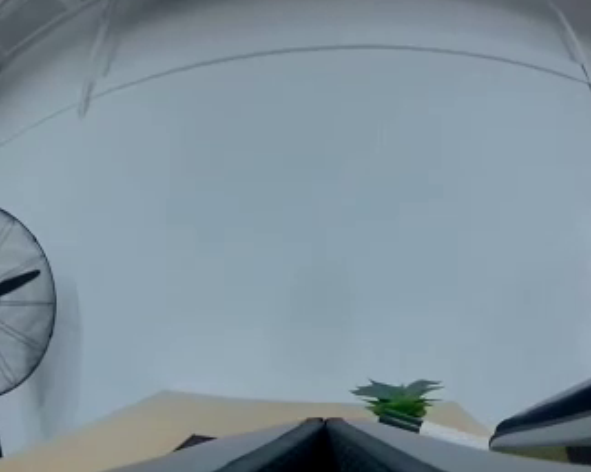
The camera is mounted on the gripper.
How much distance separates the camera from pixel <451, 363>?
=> Maybe 69.9 cm.
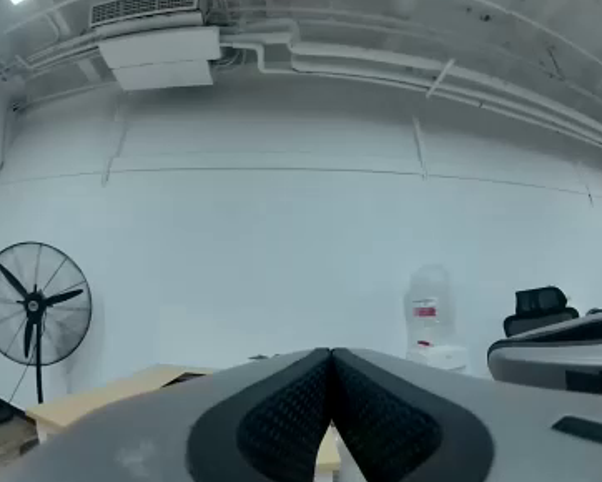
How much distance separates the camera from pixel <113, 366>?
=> Maybe 136.9 cm.
